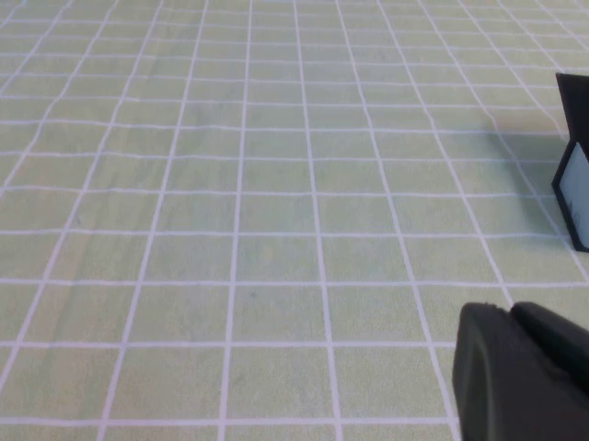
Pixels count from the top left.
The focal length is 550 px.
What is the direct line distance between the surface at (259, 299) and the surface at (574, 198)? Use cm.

20.6 cm

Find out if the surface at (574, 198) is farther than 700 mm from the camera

no

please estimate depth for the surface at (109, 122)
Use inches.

16.8 in

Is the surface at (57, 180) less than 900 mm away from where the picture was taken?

yes

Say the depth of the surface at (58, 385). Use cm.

24.9 cm

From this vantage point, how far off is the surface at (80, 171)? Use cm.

37.6 cm

